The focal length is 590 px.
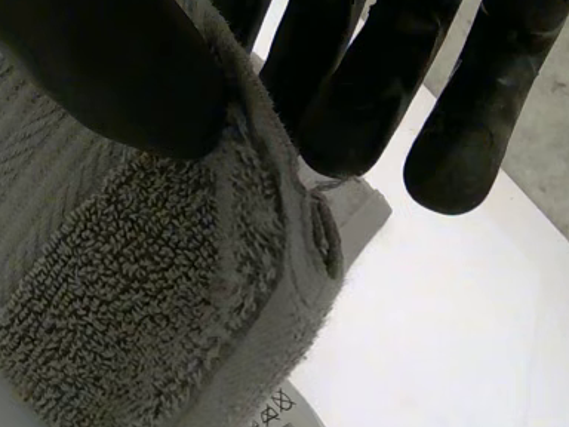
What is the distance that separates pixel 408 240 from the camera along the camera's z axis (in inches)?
16.12

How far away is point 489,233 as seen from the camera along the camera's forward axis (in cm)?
53.1

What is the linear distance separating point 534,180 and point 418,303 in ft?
1.330

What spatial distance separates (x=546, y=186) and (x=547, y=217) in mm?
38

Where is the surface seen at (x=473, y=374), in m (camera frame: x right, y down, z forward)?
(0.116, 0.099, 0.362)

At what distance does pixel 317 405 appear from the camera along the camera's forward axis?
257 millimetres

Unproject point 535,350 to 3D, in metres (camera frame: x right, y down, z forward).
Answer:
(0.189, 0.103, 0.443)

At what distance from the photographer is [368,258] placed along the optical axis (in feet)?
1.176

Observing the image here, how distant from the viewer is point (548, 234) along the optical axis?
664 mm

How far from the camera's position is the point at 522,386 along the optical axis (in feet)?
1.303

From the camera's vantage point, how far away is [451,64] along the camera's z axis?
691mm

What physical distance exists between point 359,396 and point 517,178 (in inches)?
20.00

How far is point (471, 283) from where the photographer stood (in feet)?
1.434

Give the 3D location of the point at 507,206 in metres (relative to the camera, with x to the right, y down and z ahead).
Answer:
(0.236, -0.007, 0.625)

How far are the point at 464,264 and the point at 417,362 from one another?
144mm

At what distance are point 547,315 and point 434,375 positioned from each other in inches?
8.78

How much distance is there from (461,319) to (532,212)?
1.097 feet

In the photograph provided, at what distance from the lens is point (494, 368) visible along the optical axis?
1.258ft
